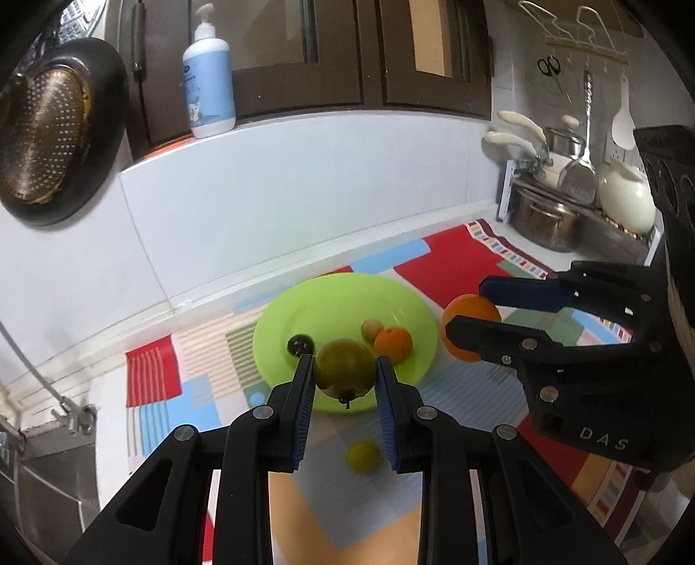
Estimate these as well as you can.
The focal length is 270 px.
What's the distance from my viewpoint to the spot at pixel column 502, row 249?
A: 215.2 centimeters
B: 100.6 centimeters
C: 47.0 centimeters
C
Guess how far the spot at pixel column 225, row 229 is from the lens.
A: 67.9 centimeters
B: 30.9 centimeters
B
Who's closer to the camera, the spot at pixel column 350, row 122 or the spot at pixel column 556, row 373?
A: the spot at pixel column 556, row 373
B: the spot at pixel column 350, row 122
A
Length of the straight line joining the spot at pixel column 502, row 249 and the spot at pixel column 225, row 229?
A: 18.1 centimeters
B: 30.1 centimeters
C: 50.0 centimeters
C
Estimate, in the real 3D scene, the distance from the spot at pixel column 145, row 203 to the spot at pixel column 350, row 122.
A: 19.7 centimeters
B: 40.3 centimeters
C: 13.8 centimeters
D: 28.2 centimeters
D
